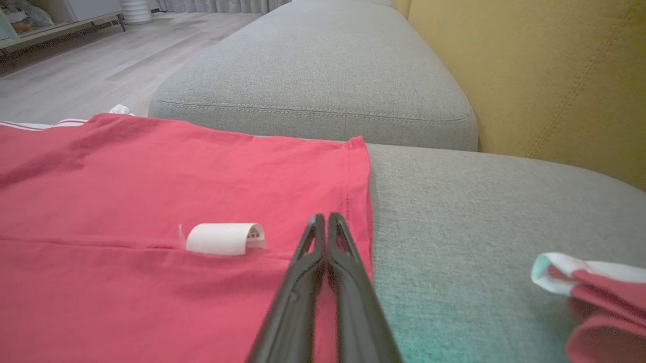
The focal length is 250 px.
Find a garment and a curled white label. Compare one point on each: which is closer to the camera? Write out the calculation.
Garment: pixel (126, 176), depth ≈ 16.1 cm
Curled white label: pixel (222, 238), depth ≈ 10.9 cm
Comparison: 10.9 < 16.1
Closer: curled white label
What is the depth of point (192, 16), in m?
2.644
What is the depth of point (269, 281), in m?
0.108
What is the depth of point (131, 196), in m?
0.146
